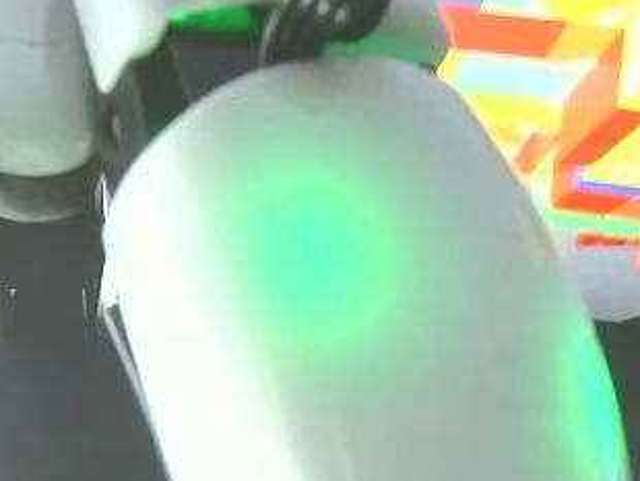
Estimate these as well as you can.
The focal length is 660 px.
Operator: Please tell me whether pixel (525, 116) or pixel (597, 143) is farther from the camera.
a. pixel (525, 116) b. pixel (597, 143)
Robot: a. pixel (525, 116)
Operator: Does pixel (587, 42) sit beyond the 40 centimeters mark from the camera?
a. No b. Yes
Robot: a. No
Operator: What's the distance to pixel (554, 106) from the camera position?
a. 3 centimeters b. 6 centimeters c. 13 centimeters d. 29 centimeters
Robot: d. 29 centimeters
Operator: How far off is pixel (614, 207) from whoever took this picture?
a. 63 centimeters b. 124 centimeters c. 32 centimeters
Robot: c. 32 centimeters
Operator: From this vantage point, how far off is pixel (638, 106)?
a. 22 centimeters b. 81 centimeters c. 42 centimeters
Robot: a. 22 centimeters
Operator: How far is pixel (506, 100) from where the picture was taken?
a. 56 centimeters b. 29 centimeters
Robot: b. 29 centimeters
